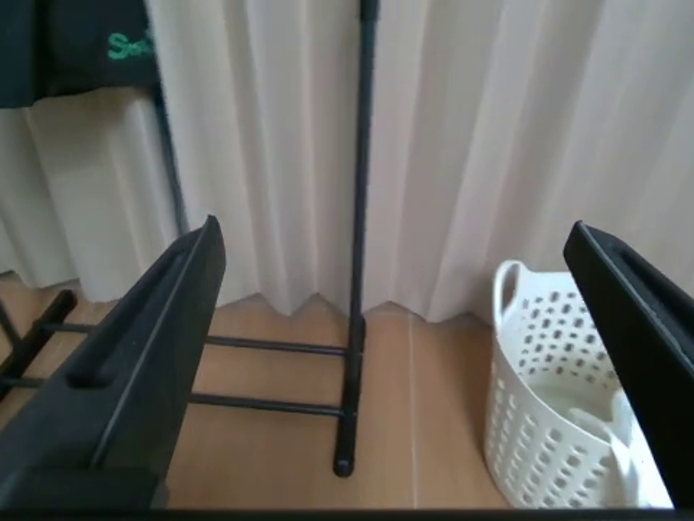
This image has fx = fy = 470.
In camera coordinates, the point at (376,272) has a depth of 1166 mm.
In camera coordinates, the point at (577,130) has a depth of 866 mm.
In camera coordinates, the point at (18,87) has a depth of 626 mm.
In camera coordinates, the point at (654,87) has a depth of 829 mm.
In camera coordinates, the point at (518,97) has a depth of 881 mm.
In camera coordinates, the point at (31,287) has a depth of 1278 mm.
